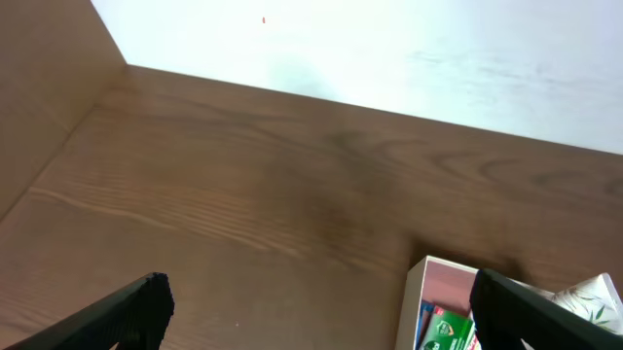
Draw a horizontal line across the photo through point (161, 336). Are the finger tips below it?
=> No
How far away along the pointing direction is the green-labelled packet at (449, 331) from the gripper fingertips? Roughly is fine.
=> Approx. 22 cm
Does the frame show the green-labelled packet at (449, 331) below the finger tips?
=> Yes
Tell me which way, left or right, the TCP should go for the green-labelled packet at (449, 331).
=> Right
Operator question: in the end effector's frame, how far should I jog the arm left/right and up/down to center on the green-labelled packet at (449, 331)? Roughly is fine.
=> 18 cm to the right, then 31 cm down
